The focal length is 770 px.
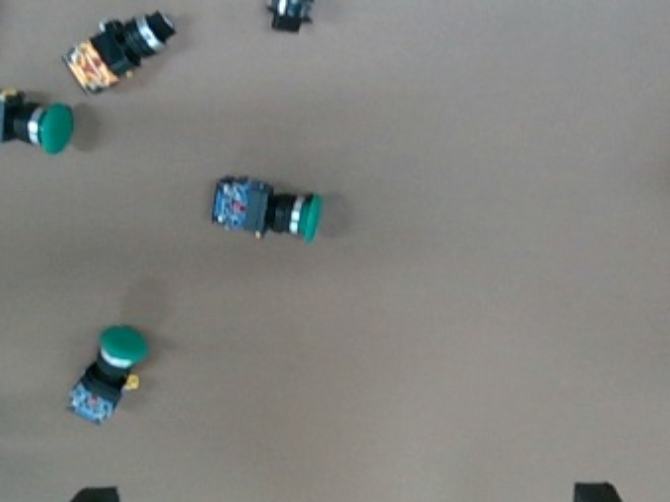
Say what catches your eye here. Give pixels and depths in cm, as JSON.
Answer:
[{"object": "scattered push buttons", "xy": [262, 209], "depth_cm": 58.4}]

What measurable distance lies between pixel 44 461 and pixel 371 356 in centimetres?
30.5

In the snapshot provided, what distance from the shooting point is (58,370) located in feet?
2.198

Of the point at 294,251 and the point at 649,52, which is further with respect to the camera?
the point at 294,251

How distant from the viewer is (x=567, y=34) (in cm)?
55.0

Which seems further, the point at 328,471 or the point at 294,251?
the point at 328,471

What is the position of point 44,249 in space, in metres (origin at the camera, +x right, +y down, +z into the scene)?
(-0.231, -0.002, 0.634)

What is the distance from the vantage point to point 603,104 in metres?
0.565

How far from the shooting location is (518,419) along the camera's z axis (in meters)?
0.658

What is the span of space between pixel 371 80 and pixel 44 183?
26.8 centimetres

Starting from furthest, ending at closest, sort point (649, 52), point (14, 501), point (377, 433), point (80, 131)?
point (14, 501)
point (377, 433)
point (80, 131)
point (649, 52)

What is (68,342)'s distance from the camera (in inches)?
26.00

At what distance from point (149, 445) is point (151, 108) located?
295 mm

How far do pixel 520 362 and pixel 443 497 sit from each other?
0.483 ft

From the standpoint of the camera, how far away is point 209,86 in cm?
58.2

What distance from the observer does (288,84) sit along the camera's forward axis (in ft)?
1.893

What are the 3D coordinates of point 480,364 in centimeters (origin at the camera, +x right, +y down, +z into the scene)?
(12.3, 9.5, 64.3)

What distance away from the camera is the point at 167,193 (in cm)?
61.1
